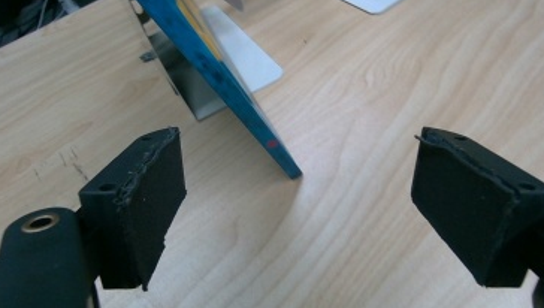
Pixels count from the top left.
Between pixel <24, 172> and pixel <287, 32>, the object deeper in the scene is pixel <287, 32>.
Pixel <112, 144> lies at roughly 25.3 centimetres from the camera.
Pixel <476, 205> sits 7.5 centimetres from the camera.
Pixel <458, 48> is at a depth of 26.3 centimetres.
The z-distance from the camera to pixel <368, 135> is 22.5 centimetres.
